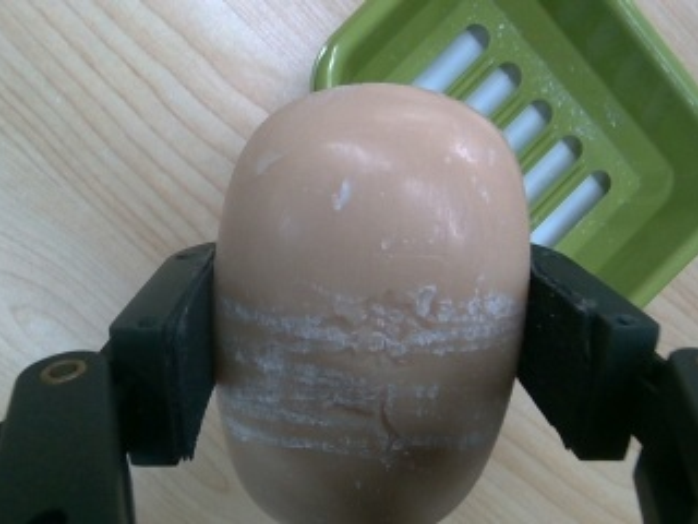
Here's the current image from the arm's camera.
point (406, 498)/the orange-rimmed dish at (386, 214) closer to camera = Not in frame
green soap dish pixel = (627, 132)
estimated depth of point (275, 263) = 0.076 meters
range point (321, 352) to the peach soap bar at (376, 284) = 0.014 meters
